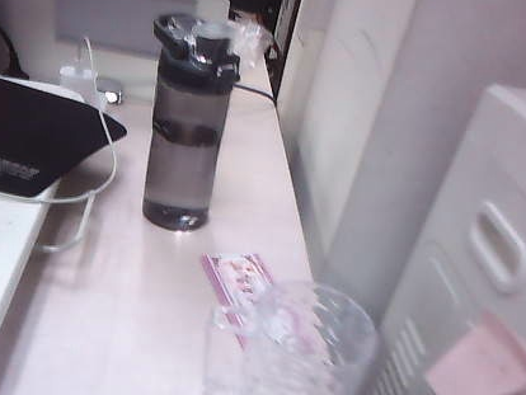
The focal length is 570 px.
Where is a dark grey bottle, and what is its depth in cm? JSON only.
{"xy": [184, 118], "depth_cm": 52.9}
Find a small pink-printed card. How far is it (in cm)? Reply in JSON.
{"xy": [238, 285], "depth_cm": 53.0}
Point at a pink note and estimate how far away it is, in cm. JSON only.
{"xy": [479, 366], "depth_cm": 42.7}
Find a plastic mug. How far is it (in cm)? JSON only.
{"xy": [295, 377], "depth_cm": 34.1}
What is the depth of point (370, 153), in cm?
56.5
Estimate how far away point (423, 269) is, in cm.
56.1
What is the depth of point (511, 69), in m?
0.510
